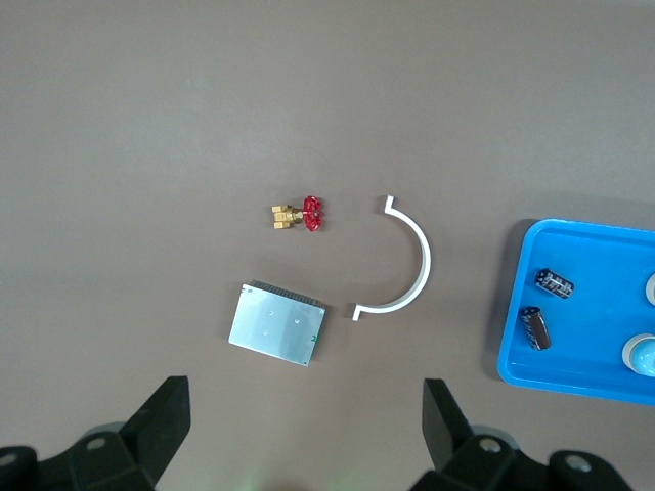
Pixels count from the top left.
1. What's the camera's distance to the spot at (x=456, y=264)?
61.7 cm
2. How far is the tray near (x=587, y=343) from me, looking through this camera?
62.4 cm
3. How far is the capacitor near (x=535, y=328) from me, looking through this camera?
59.8 cm
